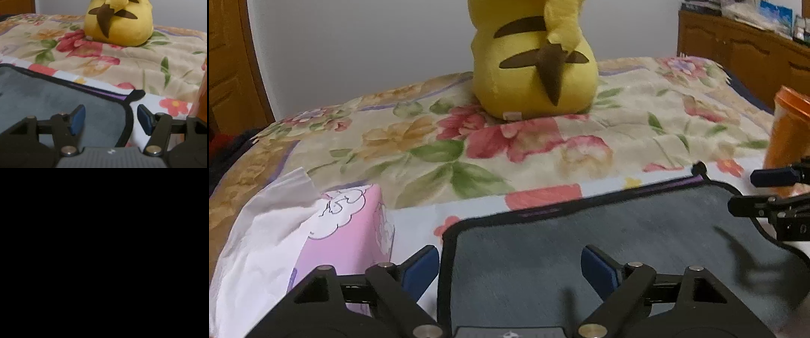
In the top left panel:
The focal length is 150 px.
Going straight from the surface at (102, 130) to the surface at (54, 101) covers eighty-nine millimetres.
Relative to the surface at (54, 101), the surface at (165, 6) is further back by nine hundred thirty-one millimetres.
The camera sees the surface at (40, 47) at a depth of four hundred forty-one millimetres.
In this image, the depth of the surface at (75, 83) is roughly two hundred fifty-four millimetres.
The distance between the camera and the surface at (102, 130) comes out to one hundred seventy-two millimetres.
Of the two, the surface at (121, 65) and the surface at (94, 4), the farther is the surface at (94, 4).
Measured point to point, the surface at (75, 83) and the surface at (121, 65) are one hundred forty-seven millimetres apart.
